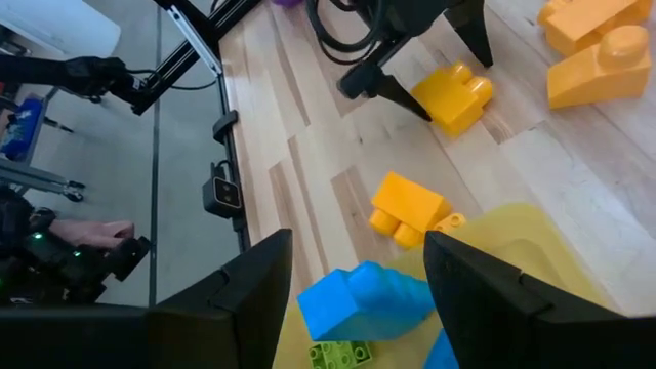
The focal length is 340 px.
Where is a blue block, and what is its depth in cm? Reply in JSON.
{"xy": [367, 303], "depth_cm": 20.8}
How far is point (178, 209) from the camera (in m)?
2.132
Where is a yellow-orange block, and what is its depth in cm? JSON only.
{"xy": [454, 93], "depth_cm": 32.8}
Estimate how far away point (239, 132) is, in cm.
56.1
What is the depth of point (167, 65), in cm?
78.7
